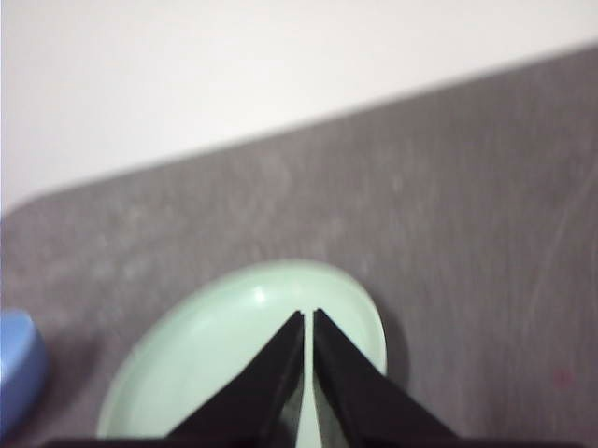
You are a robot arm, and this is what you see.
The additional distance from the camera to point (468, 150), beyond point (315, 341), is 15.0 inches.
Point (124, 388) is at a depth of 12.2 inches.
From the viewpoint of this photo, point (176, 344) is 13.5 inches away.
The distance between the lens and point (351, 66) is 26.0 inches.
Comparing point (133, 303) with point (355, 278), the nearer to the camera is point (355, 278).
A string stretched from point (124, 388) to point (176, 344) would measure 1.9 inches.
